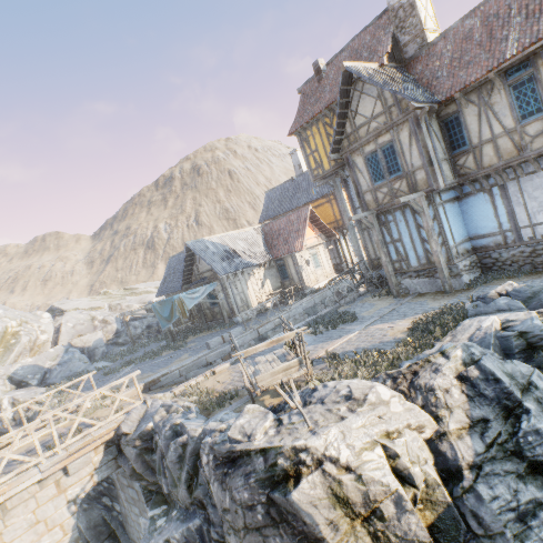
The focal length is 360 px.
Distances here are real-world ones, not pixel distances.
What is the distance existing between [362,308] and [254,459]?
10.6 metres

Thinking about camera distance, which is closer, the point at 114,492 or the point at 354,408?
the point at 354,408

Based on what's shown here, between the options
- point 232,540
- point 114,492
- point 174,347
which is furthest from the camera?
point 174,347

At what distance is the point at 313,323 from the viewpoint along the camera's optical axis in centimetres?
1609

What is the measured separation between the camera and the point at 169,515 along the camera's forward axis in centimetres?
965

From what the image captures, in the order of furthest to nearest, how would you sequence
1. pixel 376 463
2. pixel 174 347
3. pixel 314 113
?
1. pixel 174 347
2. pixel 314 113
3. pixel 376 463

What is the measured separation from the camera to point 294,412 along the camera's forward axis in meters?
7.37

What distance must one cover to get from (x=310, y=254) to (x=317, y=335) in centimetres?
1398

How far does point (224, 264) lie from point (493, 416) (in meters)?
19.9

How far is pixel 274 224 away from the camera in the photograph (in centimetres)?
2923

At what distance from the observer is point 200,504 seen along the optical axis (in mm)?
8491

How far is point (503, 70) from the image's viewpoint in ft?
36.8

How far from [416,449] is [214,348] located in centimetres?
1287

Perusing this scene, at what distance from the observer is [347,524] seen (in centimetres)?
606

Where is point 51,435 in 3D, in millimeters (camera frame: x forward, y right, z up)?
(12714, -7613, -5705)

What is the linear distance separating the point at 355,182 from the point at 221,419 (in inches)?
469

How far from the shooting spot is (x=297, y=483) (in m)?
6.20

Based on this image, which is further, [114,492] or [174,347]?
[174,347]

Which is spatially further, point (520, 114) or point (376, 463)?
point (520, 114)

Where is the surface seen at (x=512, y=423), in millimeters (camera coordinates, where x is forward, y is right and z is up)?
(6412, 4447, -2799)

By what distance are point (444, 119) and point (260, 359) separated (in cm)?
1123

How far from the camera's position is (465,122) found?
12.7 meters

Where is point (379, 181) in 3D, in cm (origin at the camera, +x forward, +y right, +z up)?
(1518, 469, 390)
